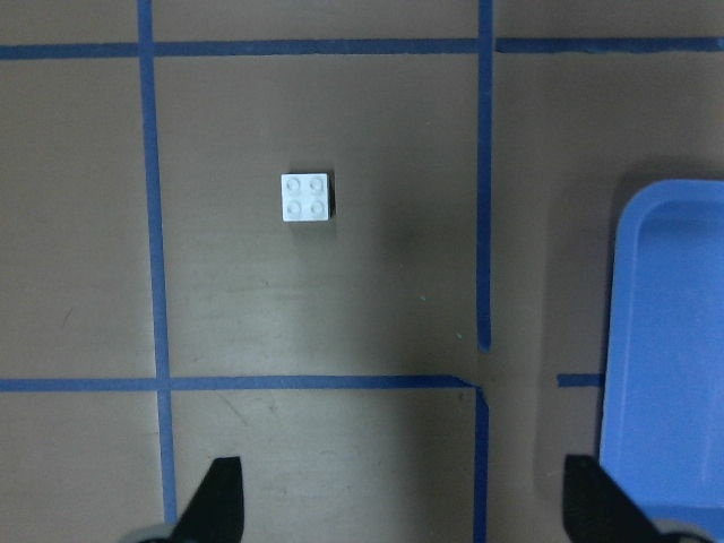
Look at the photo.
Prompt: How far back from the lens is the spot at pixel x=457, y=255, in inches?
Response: approximately 15.2 in

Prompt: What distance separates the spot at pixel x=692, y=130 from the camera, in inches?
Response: approximately 14.7 in

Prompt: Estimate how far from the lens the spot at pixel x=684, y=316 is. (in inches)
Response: approximately 15.3 in

